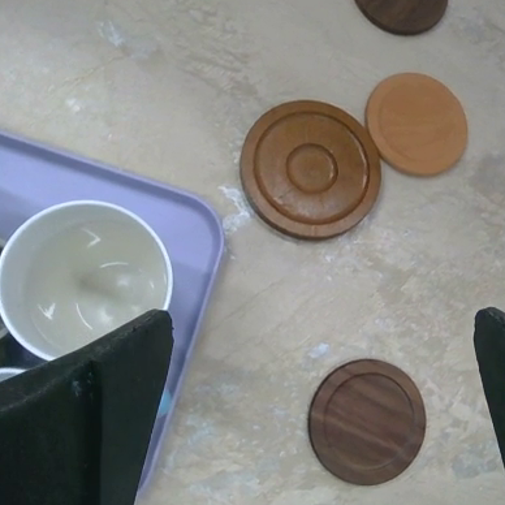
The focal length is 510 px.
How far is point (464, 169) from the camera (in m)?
0.435
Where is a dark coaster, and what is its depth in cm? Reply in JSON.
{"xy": [367, 421], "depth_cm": 37.5}
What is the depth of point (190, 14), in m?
0.398
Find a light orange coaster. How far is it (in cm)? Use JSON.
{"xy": [417, 124], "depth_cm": 42.5}
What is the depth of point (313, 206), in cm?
38.9
